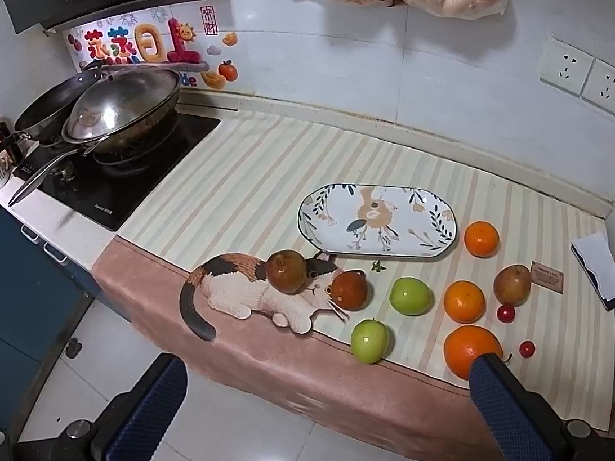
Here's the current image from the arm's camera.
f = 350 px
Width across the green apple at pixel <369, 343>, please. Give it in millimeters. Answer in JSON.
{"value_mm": 51}
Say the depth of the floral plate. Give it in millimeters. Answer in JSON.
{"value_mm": 607}
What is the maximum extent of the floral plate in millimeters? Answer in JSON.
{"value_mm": 277}
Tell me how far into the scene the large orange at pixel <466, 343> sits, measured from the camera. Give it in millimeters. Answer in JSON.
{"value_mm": 416}
